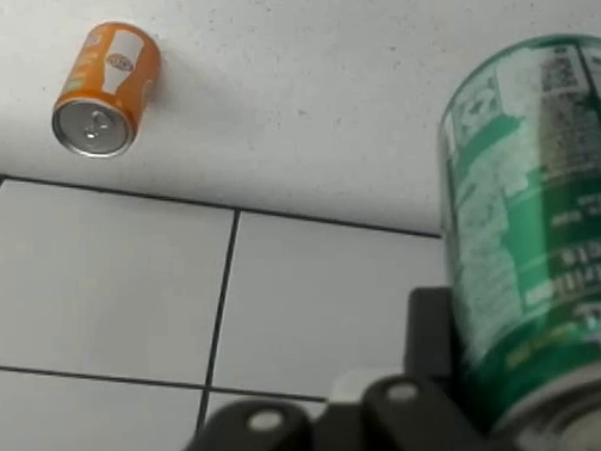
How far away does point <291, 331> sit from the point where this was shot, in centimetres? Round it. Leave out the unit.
72
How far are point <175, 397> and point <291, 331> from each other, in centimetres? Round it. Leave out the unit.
11
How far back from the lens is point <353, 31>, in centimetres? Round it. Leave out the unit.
69
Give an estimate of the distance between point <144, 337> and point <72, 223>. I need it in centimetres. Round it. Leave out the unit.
14
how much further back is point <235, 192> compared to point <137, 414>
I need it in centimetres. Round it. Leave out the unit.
16
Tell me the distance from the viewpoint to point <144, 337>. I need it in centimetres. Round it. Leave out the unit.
70
